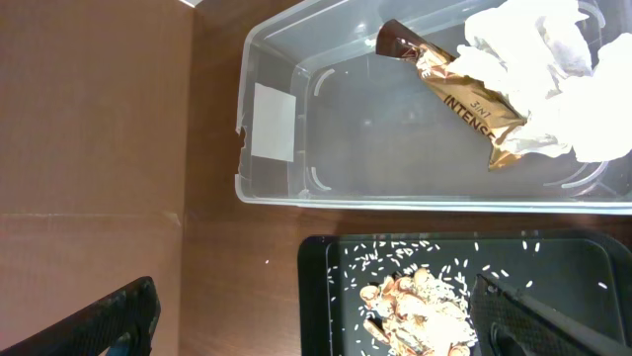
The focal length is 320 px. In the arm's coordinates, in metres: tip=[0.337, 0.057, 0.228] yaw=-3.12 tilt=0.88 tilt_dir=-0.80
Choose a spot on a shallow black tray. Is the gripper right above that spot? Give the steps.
Shallow black tray: pixel (580, 258)
Spot straight below the gripper: (487, 250)
Offset right in the picture ≈ 0.061 m
Offset up in the picture ≈ -0.002 m
Picture right, in the arm's axes = (cos(yaw), sin(yaw)) = (cos(-3.12), sin(-3.12)) = (-1.000, -0.022)
Picture up, in the arm's axes = (-sin(yaw), cos(yaw)) = (0.022, -1.000)
Move = offset right · picture right + offset up · picture up = 0.061 · (-1.000, -0.022) + (-0.002) · (0.022, -1.000) = (-0.061, 0.001) m
Goal = tip + move = (0.337, 0.057) + (-0.061, 0.001) = (0.276, 0.058) m
Distance to move = √((-0.061)² + 0.001²) = 0.061 m
Lined up (within 0.02 m)? 0.061 ≥ 0.02, so no
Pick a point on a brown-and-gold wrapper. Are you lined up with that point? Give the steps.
Brown-and-gold wrapper: pixel (477, 103)
Spot straight below the gripper: (487, 250)
Offset right in the picture ≈ 0.006 m (measured parallel to the ground, though from here the point appears left of the landing spot)
Offset up in the picture ≈ 0.119 m
Picture right, in the arm's axes = (cos(yaw), sin(yaw)) = (cos(-3.12), sin(-3.12)) = (-1.000, -0.022)
Picture up, in the arm's axes = (-sin(yaw), cos(yaw)) = (0.022, -1.000)
Move = offset right · picture right + offset up · picture up = 0.006 · (-1.000, -0.022) + 0.119 · (0.022, -1.000) = (-0.003, -0.119) m
Goal = tip + move = (0.337, 0.057) + (-0.003, -0.119) = (0.334, -0.062) m
Distance to move = √((-0.003)² + (-0.119)²) = 0.119 m
Lined up (within 0.02 m)? 0.119 ≥ 0.02, so no
